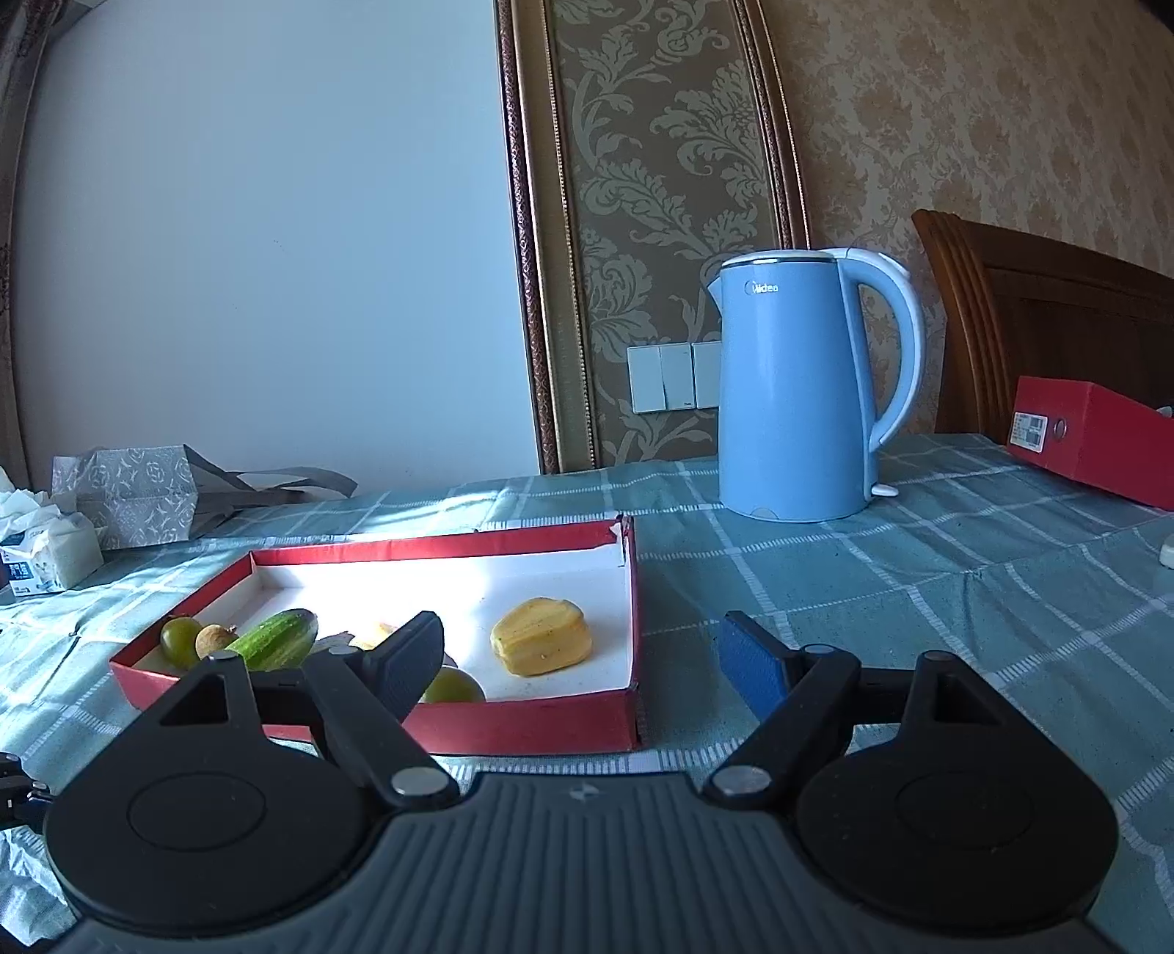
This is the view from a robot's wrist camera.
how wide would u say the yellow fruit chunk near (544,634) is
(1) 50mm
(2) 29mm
1
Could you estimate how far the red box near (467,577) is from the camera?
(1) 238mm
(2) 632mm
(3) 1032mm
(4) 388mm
4
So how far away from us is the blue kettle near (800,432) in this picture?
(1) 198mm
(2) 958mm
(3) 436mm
3
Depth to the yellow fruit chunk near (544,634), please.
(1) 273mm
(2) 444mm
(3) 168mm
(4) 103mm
1
